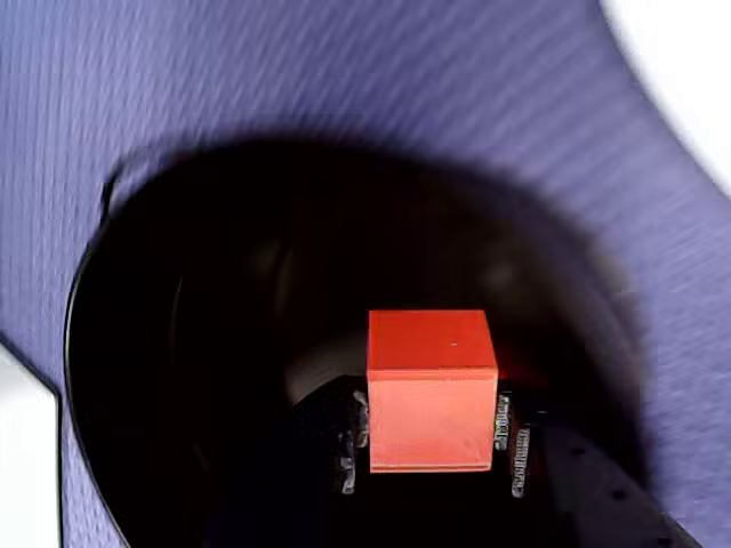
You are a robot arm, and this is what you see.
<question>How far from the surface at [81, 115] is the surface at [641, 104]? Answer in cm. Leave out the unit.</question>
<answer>26</answer>
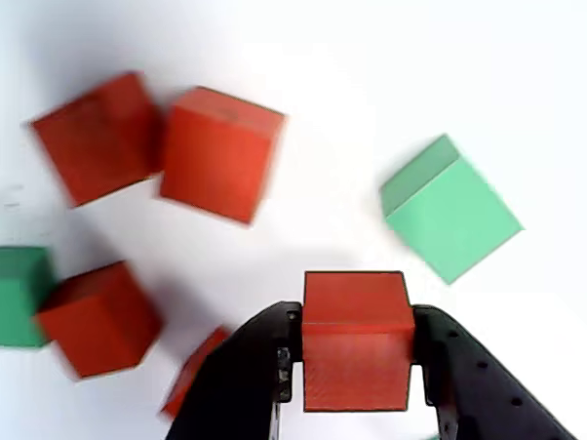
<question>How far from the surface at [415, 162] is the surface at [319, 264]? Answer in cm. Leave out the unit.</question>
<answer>4</answer>
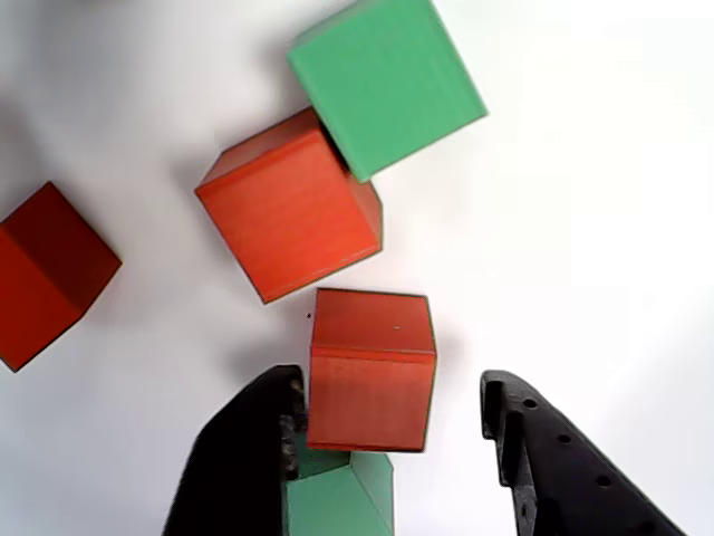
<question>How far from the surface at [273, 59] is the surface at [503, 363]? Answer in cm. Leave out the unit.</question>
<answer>7</answer>
